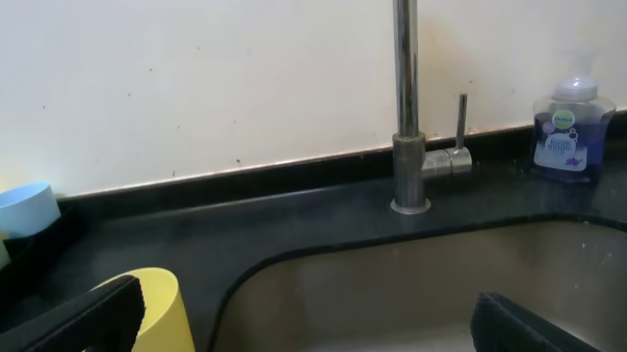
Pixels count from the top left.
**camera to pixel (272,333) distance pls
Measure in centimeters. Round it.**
38 cm

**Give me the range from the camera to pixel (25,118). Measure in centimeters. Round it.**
46 cm

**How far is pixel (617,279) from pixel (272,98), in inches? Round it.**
17 in

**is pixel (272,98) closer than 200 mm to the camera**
No

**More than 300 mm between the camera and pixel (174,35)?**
Yes

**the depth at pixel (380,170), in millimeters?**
497 mm

